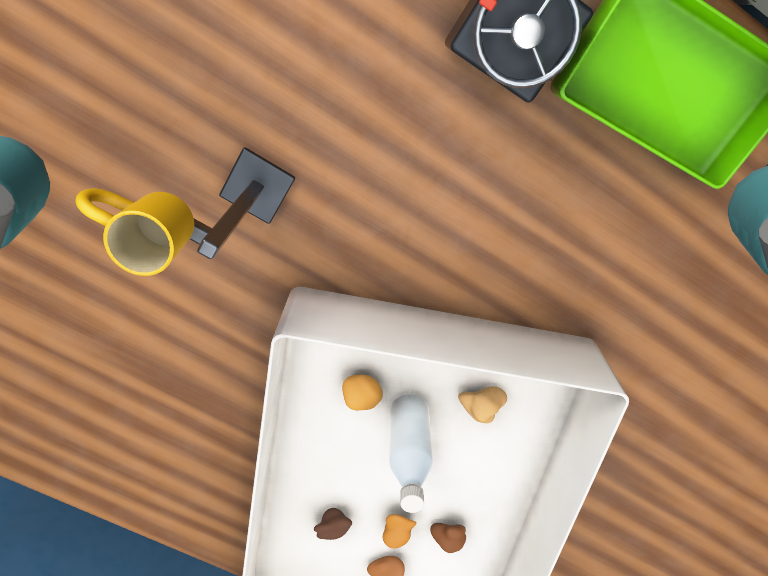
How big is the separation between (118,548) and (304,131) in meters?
1.58

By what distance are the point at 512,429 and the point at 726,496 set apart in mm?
369

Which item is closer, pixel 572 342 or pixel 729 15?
pixel 729 15

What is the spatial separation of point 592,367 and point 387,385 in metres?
0.28

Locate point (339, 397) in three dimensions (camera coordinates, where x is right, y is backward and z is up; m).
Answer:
(-0.064, -0.837, -0.157)

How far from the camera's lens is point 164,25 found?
2.082 feet

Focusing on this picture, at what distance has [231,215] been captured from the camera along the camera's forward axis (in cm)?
58.5

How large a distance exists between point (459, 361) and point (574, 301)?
0.20m

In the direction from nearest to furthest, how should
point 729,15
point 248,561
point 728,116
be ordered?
point 729,15 < point 728,116 < point 248,561

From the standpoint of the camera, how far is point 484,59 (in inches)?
21.14

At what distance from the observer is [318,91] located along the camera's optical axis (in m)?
0.66

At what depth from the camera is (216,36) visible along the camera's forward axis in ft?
2.09

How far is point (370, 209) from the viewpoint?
720mm

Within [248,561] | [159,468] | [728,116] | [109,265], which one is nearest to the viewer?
[728,116]

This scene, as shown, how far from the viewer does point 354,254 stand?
74.6 centimetres

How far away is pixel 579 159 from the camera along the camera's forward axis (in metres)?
0.69

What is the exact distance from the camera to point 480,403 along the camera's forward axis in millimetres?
798

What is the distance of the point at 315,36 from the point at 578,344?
49.6cm

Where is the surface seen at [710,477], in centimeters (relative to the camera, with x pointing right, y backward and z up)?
(50.0, -89.4, -29.0)

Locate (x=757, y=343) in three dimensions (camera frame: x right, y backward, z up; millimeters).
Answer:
(506, -790, -75)

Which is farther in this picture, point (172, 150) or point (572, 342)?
point (572, 342)

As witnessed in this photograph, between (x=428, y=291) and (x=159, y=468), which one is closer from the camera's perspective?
(x=428, y=291)

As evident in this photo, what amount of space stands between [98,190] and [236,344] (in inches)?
14.12
